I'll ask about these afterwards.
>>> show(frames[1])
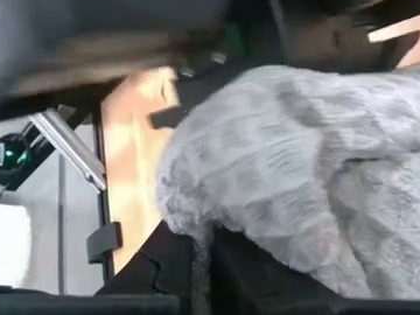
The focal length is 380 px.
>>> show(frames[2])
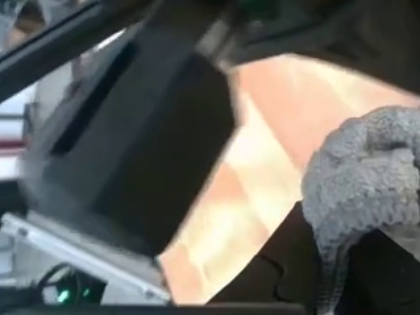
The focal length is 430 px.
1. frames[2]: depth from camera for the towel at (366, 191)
~8 cm
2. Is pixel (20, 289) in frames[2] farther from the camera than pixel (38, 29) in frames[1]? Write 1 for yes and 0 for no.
1
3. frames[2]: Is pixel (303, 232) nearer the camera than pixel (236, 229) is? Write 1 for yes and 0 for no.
1
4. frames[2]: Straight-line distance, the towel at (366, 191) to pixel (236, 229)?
~20 cm
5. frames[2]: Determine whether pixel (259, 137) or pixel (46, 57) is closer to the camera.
Pixel (259, 137)
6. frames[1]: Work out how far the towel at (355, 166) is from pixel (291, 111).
~2 cm
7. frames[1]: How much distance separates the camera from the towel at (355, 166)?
~9 cm
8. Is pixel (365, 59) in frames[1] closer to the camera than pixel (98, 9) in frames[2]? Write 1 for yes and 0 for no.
1
